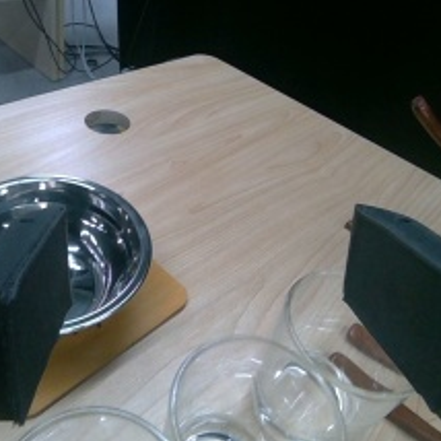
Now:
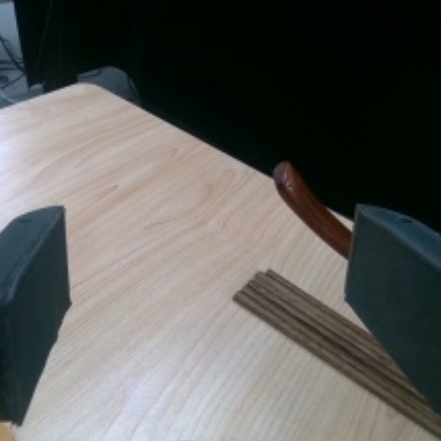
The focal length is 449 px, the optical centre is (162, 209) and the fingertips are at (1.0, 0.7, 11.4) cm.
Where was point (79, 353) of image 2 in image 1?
[224, 247]
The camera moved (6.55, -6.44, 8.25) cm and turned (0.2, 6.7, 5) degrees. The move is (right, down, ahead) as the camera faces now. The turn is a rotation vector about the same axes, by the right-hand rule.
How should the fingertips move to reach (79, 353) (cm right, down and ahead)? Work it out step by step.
Match in image 1: (224, 247)
Lens distortion: small
Corrected for the turn = (224, 247) rotated by (-0.2, -6.7, -5) degrees = (174, 245)
Disparity in y = 245 - 353 = -108 px
Pixels from centre = 245 - 209 = 36 px
Depth = (focal length * move down - pixels from centre * move ahead) / disparity = (449 * (-6.44) - 36 * 8.25) / (-108) = (-2891.56 - 297) / (-108) = -3188.56 / (-108) = 29.5 cm
Right of the camera = (x - centre x) * depth / focal length = (79 - 162) * 29.5 / 449 = -5.5 cm
Down from the camera = (y - centre y) * depth / focal length = (353 - 209) * 29.5 / 449 = 9.5 cm
Offset = (right, down, depth) - fingertips = (-5.5, 9.5, 29.5) - (1.0, 0.7, 11.4) = (-6.5, 8.8, 18.1) cm
Is that point where the fingertips would close? no
